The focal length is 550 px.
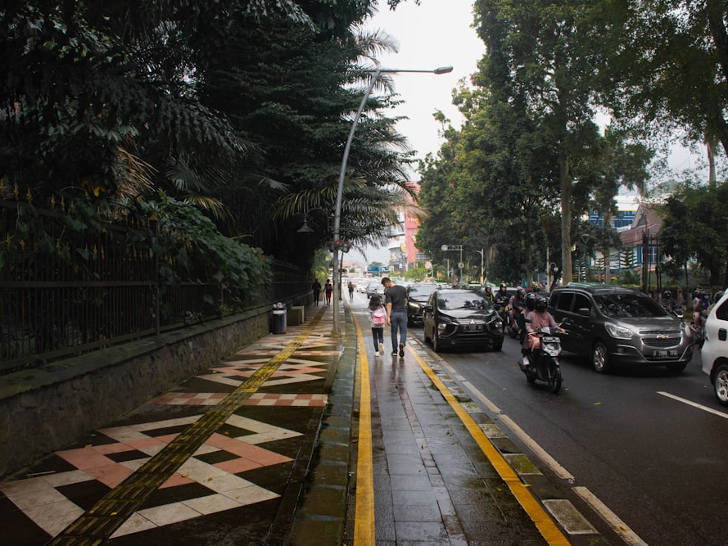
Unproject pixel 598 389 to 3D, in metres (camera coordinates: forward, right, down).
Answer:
(8.79, 3.76, 1.87)

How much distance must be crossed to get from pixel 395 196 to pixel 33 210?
16.4m

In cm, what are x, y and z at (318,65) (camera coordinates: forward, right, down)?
(1909, -159, -723)

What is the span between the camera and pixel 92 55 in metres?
5.06

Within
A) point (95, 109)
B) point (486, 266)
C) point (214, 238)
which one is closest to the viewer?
point (95, 109)

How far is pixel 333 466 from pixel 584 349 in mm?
7726

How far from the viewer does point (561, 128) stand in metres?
26.4

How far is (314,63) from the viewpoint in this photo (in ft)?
62.3

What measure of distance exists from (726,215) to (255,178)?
2374 centimetres

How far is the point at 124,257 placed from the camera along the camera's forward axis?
687cm

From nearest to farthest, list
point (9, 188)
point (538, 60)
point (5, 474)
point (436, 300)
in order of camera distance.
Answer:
point (5, 474)
point (9, 188)
point (436, 300)
point (538, 60)

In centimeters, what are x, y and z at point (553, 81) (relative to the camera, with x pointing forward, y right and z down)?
(2748, 953, -961)

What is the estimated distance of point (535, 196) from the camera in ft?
111

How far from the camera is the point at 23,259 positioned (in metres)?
4.81

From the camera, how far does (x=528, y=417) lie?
6.93 meters

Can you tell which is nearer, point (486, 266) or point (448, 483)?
point (448, 483)

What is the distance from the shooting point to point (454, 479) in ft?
15.3

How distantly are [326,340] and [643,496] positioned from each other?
11700 mm

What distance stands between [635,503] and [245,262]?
9.77 m

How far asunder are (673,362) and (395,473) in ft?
23.5

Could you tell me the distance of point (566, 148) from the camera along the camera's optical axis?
25.9 m

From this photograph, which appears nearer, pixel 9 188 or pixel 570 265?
pixel 9 188
